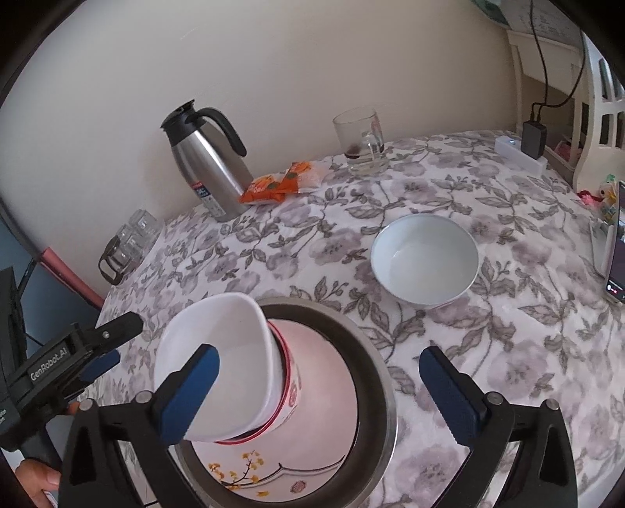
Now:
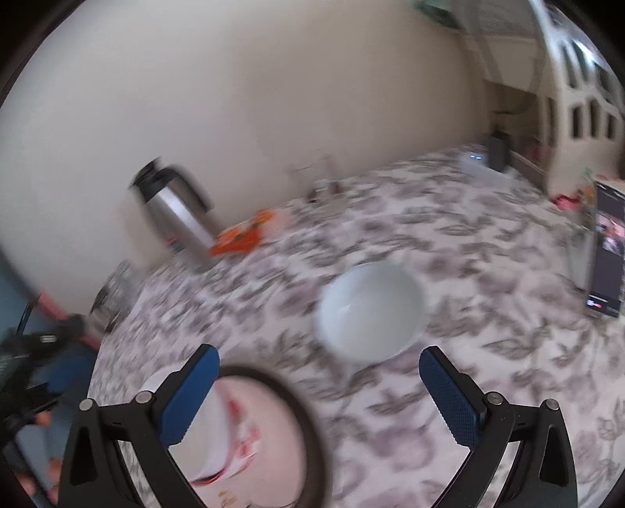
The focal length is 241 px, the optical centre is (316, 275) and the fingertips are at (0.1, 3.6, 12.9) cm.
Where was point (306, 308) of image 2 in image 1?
[347, 257]
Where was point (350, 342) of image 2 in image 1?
[401, 286]
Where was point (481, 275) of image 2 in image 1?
[517, 244]
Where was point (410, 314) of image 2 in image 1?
[459, 266]
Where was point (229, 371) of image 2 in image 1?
[266, 313]
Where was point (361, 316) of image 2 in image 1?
[413, 263]
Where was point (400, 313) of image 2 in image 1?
[449, 265]
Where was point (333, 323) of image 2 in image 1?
[383, 266]
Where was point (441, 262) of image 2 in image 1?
[482, 226]
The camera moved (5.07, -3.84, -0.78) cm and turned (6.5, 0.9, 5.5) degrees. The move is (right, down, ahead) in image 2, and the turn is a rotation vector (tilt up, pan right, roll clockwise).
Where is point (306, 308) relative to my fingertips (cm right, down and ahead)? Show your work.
In image 1: (347, 257)
Lens distortion: small
With the camera's turn undone = (347, 257) rotated by (-6.5, -0.9, -5.5) degrees = (343, 282)
Parallax in x = 343 - 306 = 37 px
Pixels from centre = 343 - 316 = 27 px
Depth = (focal length * move right - pixels from centre * move ahead) / parallax = (241 * 5.07 - 27 * (-0.78)) / 37 = (1221.87 - (-21.06)) / 37 = 1242.93 / 37 = 33.6 cm
Right of the camera ≈ -1.5 cm
Down from the camera ≈ 4.7 cm
Offset = (right, down, depth) - fingertips = (-1.5, 4.7, 33.6) - (0.1, 3.6, 12.9) = (-1.6, 1.1, 20.7) cm
Between the fingers? no
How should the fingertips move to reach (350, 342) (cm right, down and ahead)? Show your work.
In image 1: (401, 286)
Lens distortion: small
With the camera's turn undone = (401, 286) rotated by (-6.5, -0.9, -5.5) degrees = (400, 305)
Parallax in x = 400 - 350 = 50 px
Pixels from centre = 400 - 316 = 84 px
Depth = (focal length * move right - pixels from centre * move ahead) / parallax = (241 * 5.07 - 84 * (-0.78)) / 50 = (1221.87 - (-65.52)) / 50 = 1287.39 / 50 = 25.7 cm
Right of the camera ≈ 3.8 cm
Down from the camera ≈ 7.4 cm
Offset = (right, down, depth) - fingertips = (3.8, 7.4, 25.7) - (0.1, 3.6, 12.9) = (3.7, 3.8, 12.8) cm
Between the fingers? no
